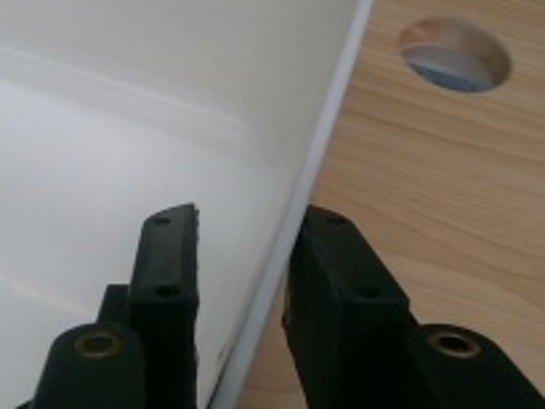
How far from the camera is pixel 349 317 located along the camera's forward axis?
76mm

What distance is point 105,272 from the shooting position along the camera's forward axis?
184mm

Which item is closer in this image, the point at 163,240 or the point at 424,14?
the point at 163,240

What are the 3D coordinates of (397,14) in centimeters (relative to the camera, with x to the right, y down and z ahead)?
(5.7, -8.8, 28.4)

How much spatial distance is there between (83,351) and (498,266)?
0.171 m

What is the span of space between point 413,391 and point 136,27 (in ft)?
0.605

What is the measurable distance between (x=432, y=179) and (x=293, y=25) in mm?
78

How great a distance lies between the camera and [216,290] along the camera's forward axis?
185 millimetres

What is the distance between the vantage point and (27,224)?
0.624ft

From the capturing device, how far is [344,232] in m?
0.095

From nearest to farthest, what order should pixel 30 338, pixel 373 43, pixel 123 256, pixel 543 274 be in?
1. pixel 30 338
2. pixel 123 256
3. pixel 543 274
4. pixel 373 43

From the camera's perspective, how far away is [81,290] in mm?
180

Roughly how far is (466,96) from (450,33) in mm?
48

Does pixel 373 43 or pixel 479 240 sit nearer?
pixel 479 240

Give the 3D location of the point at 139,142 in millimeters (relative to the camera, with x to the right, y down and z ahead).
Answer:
(-51, -24, 216)

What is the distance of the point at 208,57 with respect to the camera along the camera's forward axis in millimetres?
217

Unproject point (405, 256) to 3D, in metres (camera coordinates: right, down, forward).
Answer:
(0.044, 0.018, 0.204)

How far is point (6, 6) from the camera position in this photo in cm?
22.4

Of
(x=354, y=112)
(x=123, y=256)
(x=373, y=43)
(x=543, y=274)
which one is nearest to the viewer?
(x=123, y=256)

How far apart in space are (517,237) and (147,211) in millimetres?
130

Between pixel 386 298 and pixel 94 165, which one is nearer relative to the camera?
pixel 386 298

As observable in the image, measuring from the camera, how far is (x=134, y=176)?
0.680 ft
